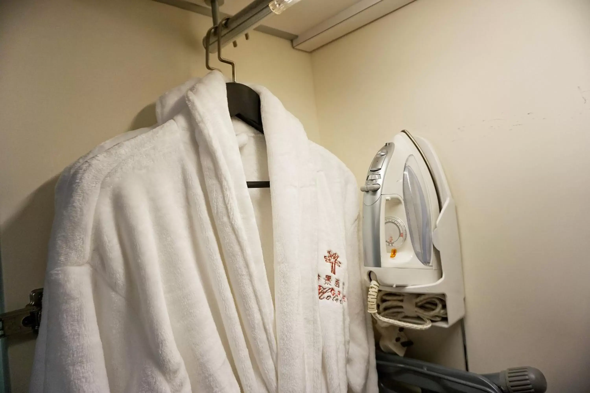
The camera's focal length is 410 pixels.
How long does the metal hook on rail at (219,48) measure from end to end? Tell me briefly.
Somewhere around 10.1 cm.
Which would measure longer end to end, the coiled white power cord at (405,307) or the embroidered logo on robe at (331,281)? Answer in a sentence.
The coiled white power cord is the bigger object.
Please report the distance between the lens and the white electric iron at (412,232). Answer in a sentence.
The depth is 70.9 cm.
